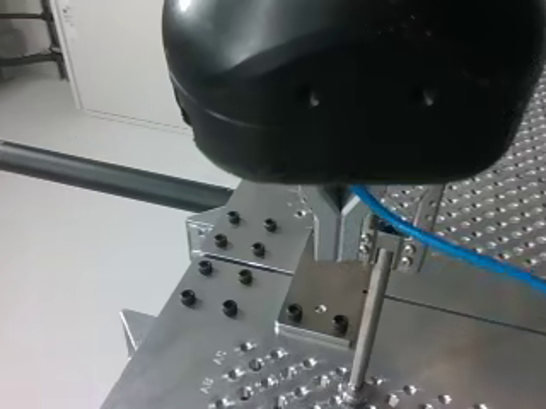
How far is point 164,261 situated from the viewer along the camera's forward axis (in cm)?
138.1

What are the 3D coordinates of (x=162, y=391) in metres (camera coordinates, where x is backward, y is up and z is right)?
(-0.295, -0.106, -0.062)

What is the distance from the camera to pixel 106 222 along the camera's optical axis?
150.4 cm

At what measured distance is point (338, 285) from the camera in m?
0.358

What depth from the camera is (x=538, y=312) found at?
347mm

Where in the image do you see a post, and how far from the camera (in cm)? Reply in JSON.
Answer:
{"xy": [369, 324], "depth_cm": 25.9}

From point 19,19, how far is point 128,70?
24.14 inches

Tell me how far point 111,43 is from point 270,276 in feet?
5.113

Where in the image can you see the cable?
(475, 256)

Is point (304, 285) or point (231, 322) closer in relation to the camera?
point (231, 322)

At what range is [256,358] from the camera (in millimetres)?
314

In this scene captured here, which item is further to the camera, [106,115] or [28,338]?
[106,115]

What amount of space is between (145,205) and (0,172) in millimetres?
501

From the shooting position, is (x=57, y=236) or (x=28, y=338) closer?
(x=28, y=338)

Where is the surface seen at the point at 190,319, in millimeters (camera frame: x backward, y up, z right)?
(-337, -75, -53)

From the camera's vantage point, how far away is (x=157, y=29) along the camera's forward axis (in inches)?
64.91

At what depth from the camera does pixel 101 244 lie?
143.3 centimetres

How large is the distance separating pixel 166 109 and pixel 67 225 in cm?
54.9

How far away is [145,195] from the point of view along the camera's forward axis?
1.658 ft
